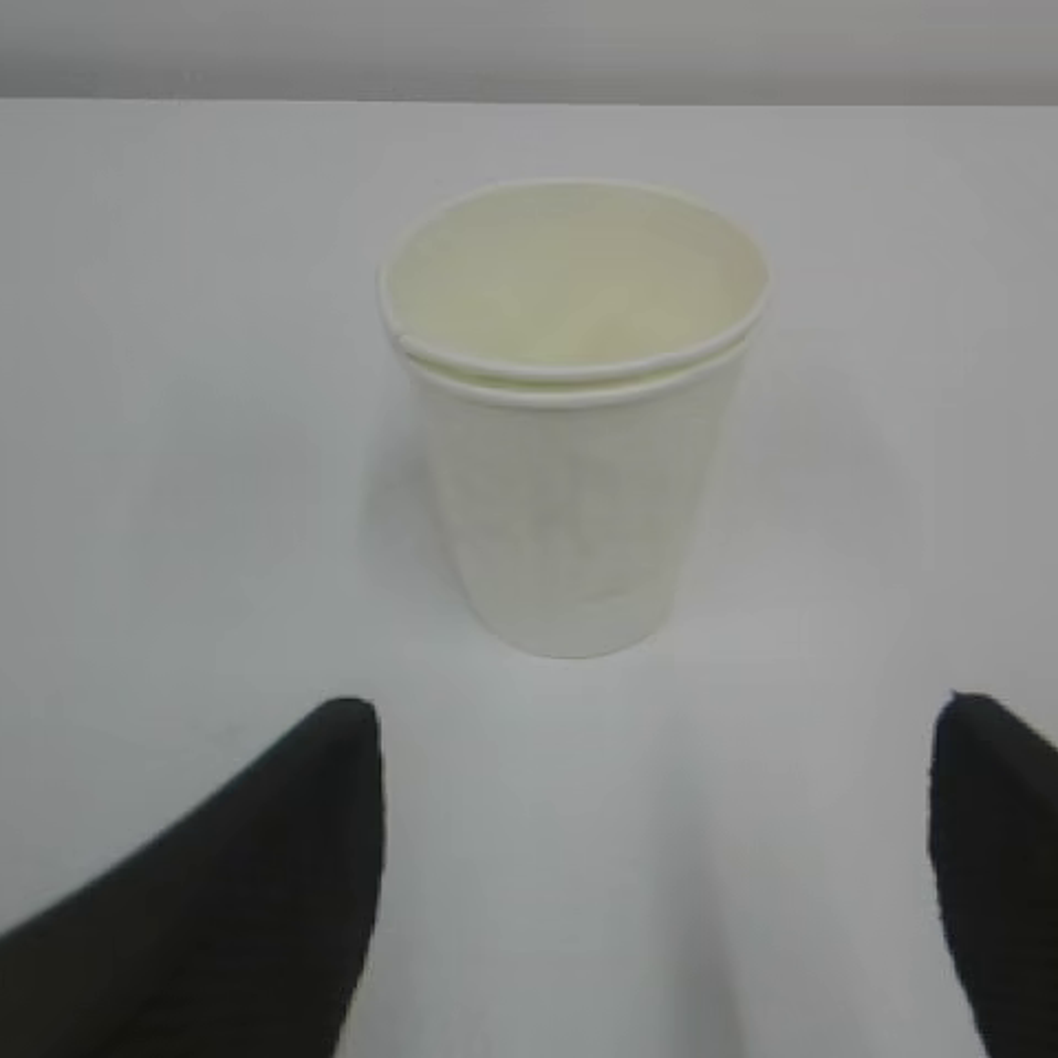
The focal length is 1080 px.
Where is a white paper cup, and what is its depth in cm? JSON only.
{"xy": [574, 318], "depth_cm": 24.5}
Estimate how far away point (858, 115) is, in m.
0.46
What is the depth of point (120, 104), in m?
0.43
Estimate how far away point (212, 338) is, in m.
0.32
